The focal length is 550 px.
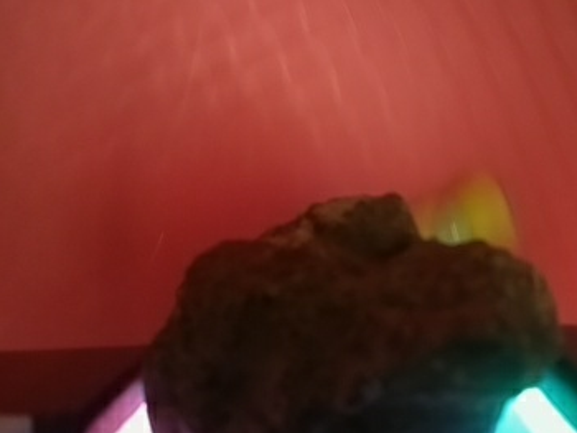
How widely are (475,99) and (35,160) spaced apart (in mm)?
108

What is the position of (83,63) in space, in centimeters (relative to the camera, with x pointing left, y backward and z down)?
(4.9, -12.8, -3.6)

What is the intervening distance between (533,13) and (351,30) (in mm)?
46

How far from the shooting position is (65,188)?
133mm

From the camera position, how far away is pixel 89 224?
0.135m

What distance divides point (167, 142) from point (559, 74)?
0.100m

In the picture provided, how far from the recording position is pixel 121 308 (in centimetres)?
13.9

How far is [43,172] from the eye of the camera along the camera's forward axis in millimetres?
132

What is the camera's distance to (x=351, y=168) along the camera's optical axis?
0.437 feet

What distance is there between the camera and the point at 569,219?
138 mm

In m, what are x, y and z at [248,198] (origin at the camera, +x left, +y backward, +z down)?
(0.010, -0.134, -0.004)

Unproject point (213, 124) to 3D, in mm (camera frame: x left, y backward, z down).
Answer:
(18, -131, -22)

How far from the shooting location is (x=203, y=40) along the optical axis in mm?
128

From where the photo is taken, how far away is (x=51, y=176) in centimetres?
13.2

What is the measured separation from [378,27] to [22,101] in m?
0.087

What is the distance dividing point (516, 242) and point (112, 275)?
10.3 cm

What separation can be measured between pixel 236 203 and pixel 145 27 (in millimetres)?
47

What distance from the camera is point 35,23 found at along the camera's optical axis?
0.125 m
